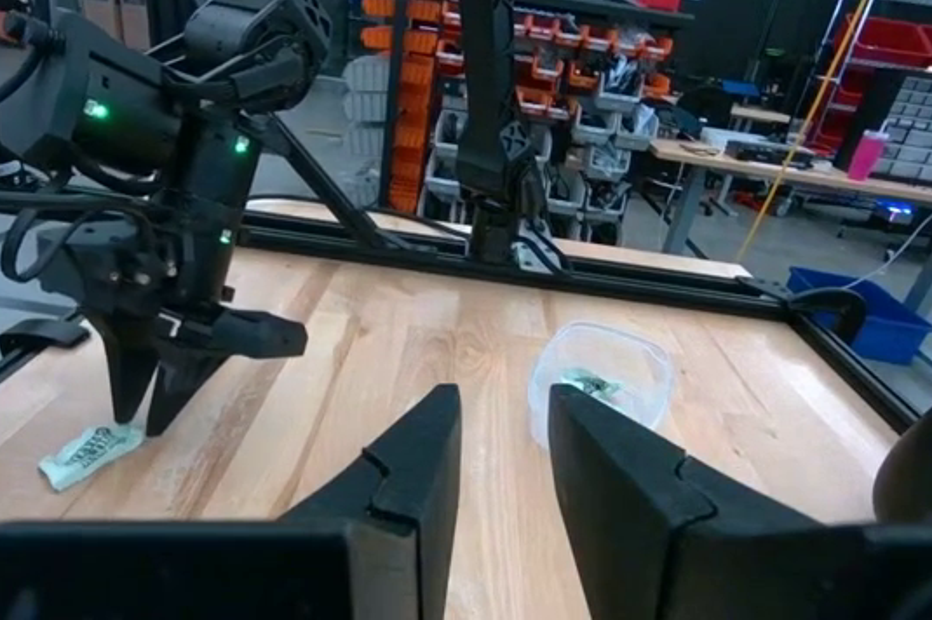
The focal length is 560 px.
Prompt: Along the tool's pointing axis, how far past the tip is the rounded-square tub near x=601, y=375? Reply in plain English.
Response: To be level with the rounded-square tub near x=601, y=375, the gripper must still advance 0.358 meters.

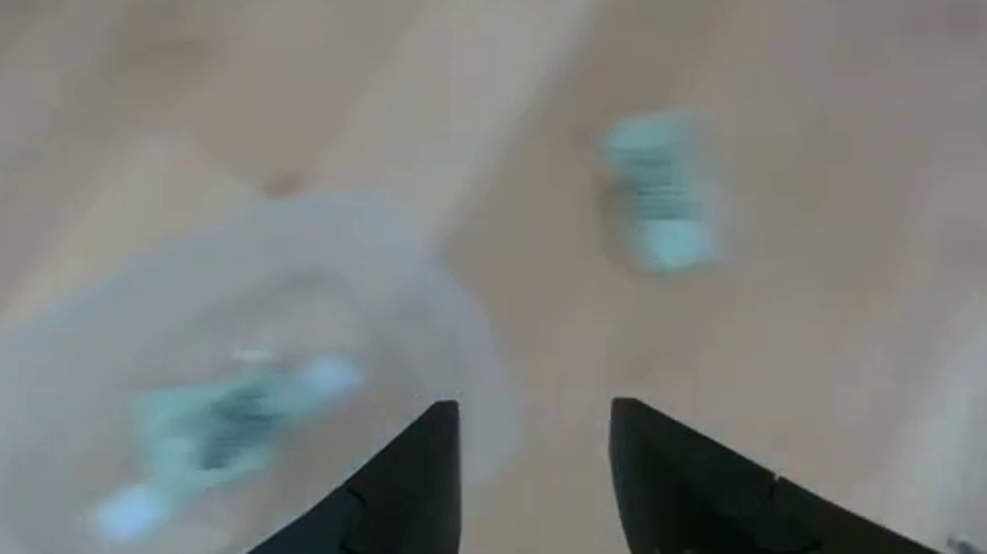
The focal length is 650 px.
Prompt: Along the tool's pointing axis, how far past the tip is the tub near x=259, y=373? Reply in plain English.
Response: To be level with the tub near x=259, y=373, the gripper must still advance 0.085 meters.

